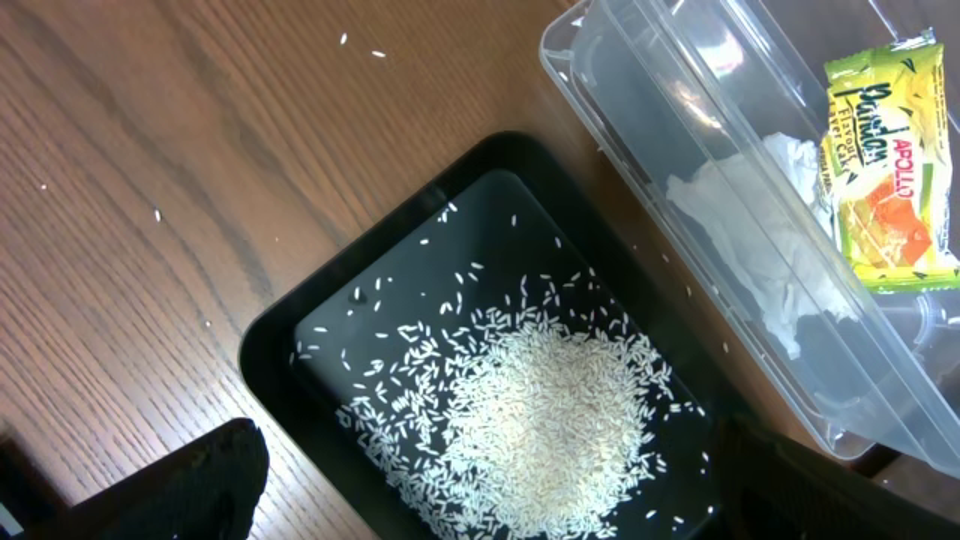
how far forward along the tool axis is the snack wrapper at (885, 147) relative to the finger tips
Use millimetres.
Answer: Looks like 187 millimetres.
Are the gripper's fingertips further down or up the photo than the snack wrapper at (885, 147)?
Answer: In the photo, the gripper's fingertips appear further down.
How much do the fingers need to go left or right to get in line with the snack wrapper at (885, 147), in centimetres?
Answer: Approximately 21.2 centimetres right.
